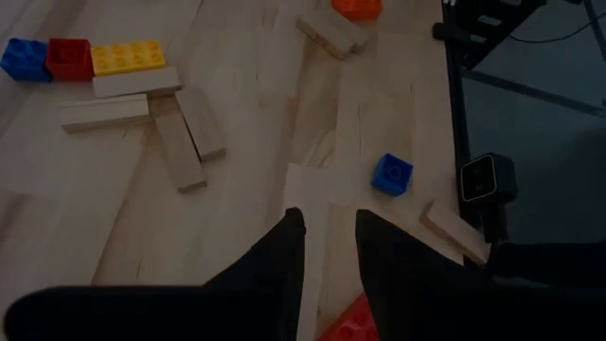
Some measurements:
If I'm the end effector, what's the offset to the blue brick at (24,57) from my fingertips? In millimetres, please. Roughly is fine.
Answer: left: 266 mm / up: 60 mm / forward: 198 mm
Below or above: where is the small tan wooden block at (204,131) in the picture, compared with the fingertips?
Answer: above
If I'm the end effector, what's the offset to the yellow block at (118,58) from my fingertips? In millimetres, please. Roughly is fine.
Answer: left: 192 mm / up: 60 mm / forward: 219 mm
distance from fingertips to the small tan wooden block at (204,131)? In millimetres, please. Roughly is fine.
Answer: 221 mm
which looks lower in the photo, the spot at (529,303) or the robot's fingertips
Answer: the spot at (529,303)
